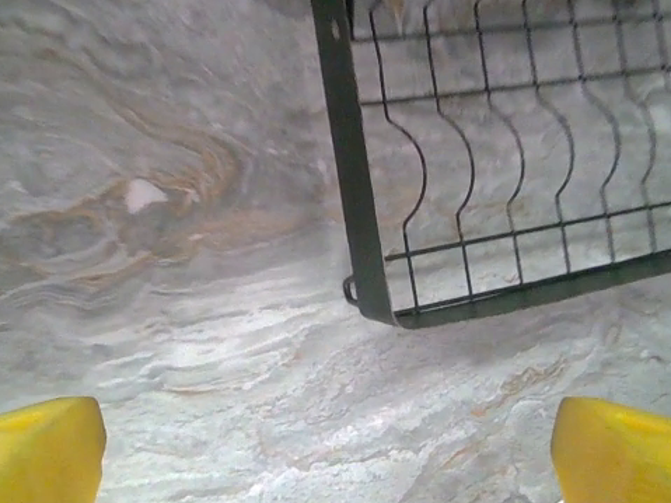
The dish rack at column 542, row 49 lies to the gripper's right.
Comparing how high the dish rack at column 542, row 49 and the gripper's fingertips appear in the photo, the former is higher.
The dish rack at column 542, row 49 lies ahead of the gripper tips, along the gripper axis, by 33 cm.
